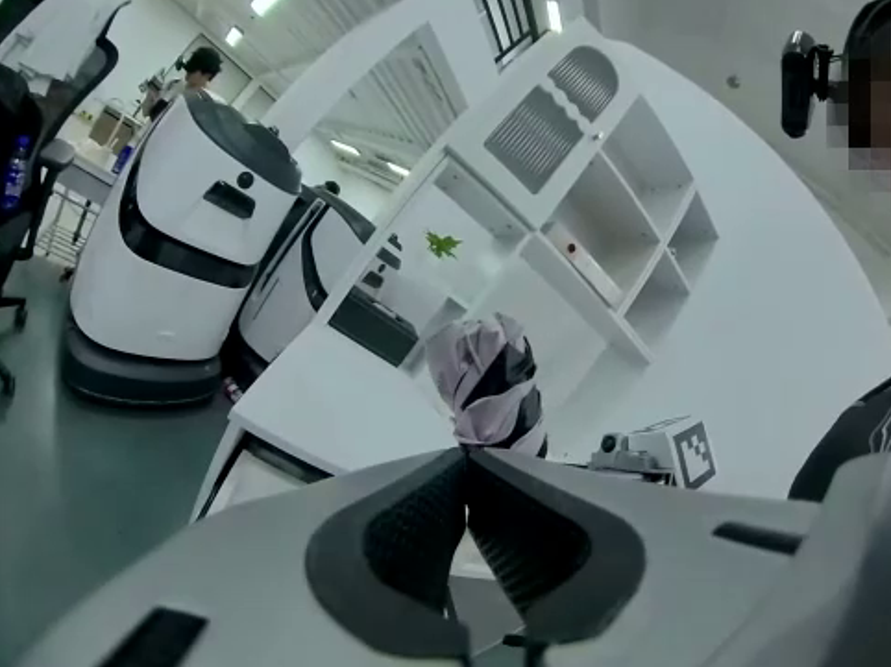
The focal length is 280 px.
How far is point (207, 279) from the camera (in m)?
0.70
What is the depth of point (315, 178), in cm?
530.3
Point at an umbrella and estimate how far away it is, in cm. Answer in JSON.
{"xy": [490, 379], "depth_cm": 18.1}
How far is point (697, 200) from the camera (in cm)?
80.4
